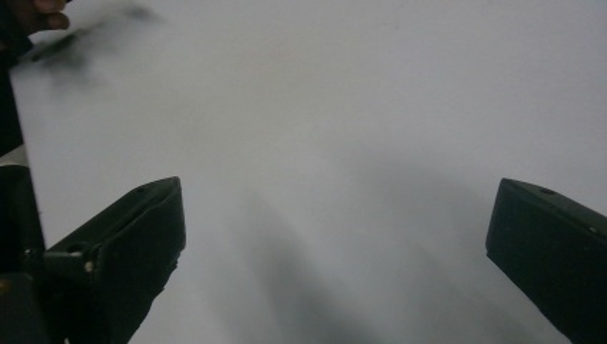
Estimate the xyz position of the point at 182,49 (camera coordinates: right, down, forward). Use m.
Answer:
(-0.108, -0.110, 0.279)

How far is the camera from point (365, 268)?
127 mm

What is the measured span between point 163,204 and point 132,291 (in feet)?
0.069

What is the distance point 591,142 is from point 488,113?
42 millimetres

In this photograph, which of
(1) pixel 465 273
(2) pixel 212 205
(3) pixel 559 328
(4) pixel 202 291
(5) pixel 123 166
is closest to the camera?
(3) pixel 559 328

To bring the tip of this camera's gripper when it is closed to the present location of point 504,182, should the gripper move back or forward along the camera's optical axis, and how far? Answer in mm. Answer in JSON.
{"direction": "back", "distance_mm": 30}

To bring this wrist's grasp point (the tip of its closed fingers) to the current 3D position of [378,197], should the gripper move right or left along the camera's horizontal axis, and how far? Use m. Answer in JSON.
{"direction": "right", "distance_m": 0.026}

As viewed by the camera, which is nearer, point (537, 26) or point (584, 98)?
point (584, 98)

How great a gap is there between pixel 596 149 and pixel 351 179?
0.340 feet

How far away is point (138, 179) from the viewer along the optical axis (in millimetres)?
193

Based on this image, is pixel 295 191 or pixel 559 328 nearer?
pixel 559 328

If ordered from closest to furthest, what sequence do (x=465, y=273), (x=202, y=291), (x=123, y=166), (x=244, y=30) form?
(x=465, y=273), (x=202, y=291), (x=123, y=166), (x=244, y=30)

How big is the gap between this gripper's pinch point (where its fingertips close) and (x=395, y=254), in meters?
0.042

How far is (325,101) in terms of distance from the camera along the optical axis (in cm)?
19.1

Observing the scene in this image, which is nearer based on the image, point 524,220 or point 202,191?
point 524,220

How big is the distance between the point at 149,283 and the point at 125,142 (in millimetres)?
181

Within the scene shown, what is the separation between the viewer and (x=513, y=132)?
0.146m

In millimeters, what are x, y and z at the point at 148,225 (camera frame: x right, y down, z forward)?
(-35, 12, 70)

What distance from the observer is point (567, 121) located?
142 mm

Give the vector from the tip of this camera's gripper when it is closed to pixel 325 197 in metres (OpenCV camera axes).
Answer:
(0.002, 0.006, 0.039)

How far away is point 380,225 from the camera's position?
0.136 metres

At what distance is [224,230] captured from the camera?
0.156 metres

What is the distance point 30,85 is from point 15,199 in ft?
0.476

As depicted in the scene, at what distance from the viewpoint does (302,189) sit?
15.8cm

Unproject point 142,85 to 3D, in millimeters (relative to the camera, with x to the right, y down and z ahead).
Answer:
(-135, -73, 260)

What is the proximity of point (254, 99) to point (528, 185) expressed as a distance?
16.7cm

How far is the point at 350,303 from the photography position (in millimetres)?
121
